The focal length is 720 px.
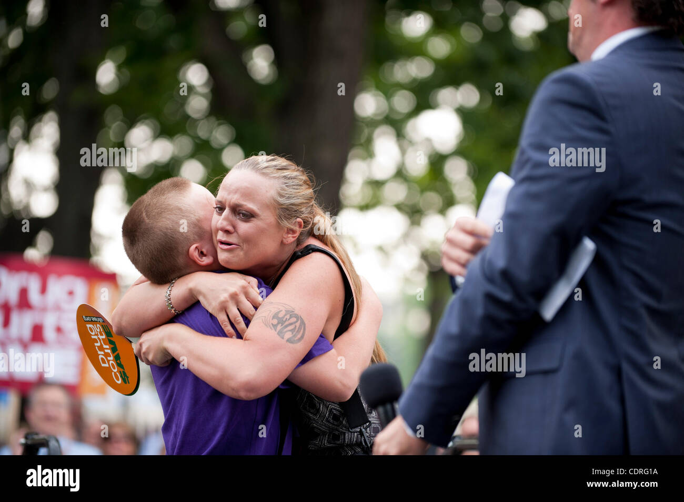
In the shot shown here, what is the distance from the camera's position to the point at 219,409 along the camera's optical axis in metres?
2.24

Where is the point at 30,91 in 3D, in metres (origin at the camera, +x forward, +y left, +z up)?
(10.16, 4.41, 2.26)

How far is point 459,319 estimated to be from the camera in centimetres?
177

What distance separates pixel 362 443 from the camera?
7.96 feet

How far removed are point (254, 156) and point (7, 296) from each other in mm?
5947

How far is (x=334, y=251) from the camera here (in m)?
2.51

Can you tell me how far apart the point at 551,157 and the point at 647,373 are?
57cm

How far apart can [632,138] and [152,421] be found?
8.92m

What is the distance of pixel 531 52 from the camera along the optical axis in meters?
9.94

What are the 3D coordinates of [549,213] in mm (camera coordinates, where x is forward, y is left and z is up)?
(1683, -486, 88)

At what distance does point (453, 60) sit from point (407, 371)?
29.3 meters

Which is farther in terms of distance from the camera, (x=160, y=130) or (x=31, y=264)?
(x=160, y=130)

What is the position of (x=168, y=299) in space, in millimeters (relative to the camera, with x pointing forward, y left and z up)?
(2316, 559, -157)

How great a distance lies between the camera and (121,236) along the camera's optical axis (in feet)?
7.82

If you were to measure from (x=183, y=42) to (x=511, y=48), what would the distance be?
14.3ft

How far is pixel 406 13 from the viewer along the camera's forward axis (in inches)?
382

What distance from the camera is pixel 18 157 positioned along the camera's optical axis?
1126 cm

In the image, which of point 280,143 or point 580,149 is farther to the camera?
point 280,143

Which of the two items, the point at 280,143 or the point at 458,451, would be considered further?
the point at 280,143

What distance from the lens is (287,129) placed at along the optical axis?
8461 mm

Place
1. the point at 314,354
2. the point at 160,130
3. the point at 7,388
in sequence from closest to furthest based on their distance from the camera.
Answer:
the point at 314,354 → the point at 7,388 → the point at 160,130

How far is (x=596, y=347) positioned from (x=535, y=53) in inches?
362

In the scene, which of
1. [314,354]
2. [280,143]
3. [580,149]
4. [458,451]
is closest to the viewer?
[580,149]
